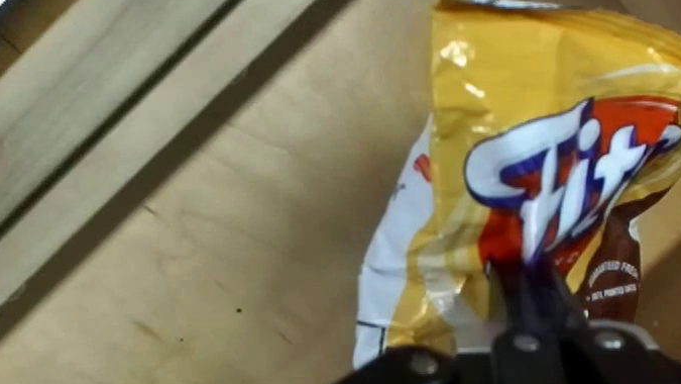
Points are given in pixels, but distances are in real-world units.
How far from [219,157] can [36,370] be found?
0.356ft

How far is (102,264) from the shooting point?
0.278 meters

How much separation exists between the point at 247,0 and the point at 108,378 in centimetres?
17.5

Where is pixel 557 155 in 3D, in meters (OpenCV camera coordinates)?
(0.043, -0.007, 0.146)

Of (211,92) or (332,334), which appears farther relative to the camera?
(332,334)

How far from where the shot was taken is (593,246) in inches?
6.33

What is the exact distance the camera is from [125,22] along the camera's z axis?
168mm

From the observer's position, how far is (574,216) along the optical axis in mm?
152

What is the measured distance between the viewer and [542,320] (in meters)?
0.135

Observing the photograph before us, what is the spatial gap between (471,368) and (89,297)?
0.193 metres

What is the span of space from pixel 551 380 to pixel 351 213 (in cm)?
17.4

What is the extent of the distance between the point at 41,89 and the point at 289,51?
4.44 inches

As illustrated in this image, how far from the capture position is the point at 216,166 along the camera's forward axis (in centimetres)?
27.3

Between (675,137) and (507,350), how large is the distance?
61 millimetres

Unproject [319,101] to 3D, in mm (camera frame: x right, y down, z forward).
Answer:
(-7, -32, 272)

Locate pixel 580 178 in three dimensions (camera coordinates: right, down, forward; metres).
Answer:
(0.049, -0.003, 0.148)

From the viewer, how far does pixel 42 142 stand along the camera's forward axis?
170 millimetres

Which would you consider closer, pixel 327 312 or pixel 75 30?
pixel 75 30

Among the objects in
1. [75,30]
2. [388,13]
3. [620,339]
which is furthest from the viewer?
[388,13]

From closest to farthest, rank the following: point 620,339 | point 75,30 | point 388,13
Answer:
point 620,339, point 75,30, point 388,13

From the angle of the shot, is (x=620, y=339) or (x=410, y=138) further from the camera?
(x=410, y=138)

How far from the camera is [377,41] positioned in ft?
0.878

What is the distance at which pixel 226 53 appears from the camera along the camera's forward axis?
187 mm
